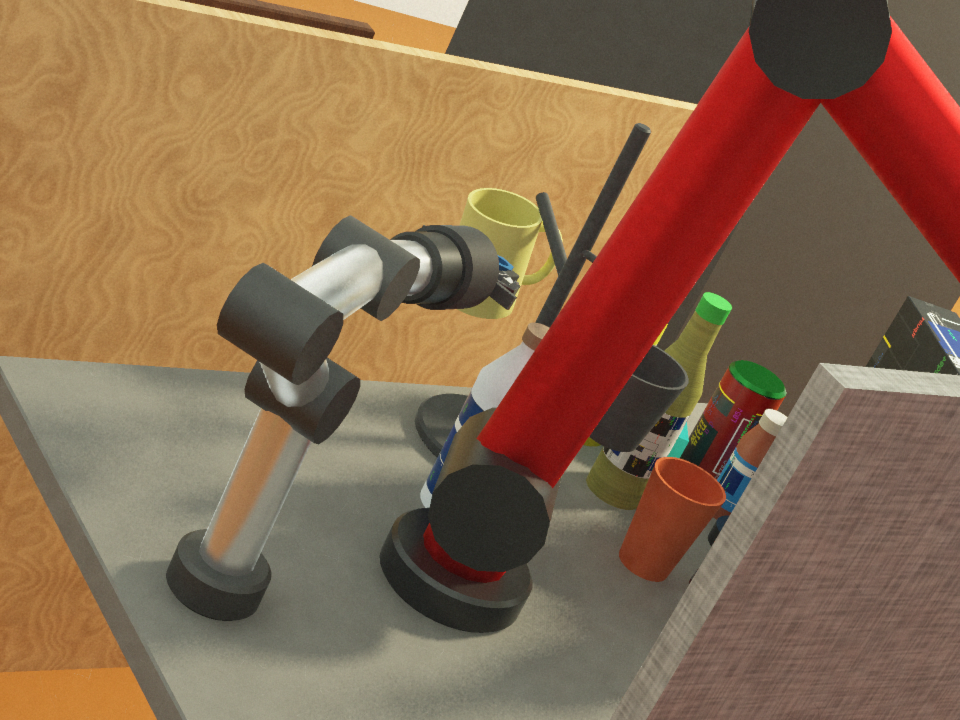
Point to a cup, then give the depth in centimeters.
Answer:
(669,517), 177.4 centimeters

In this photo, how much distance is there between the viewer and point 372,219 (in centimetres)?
212.0

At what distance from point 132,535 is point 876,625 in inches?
27.26

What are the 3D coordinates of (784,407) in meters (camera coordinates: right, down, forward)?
(0.469, 0.073, 2.973)

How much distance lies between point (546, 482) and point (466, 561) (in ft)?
0.308

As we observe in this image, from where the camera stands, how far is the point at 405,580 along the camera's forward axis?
5.276 ft

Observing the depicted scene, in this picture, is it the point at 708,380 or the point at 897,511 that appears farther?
the point at 708,380

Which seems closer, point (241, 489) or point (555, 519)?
point (241, 489)

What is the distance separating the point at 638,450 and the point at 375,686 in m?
0.474

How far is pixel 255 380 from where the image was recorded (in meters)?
1.411

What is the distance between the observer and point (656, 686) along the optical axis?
3.234 ft

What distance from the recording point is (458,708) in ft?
4.993

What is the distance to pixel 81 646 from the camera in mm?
2302

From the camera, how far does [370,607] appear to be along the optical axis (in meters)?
1.588

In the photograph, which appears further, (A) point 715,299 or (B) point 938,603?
(A) point 715,299

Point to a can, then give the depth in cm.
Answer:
[732, 414], 200.1 cm

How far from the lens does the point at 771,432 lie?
6.340ft

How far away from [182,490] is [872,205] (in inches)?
57.44

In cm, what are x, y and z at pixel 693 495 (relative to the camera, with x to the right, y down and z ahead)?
(20.2, 12.8, 182.8)
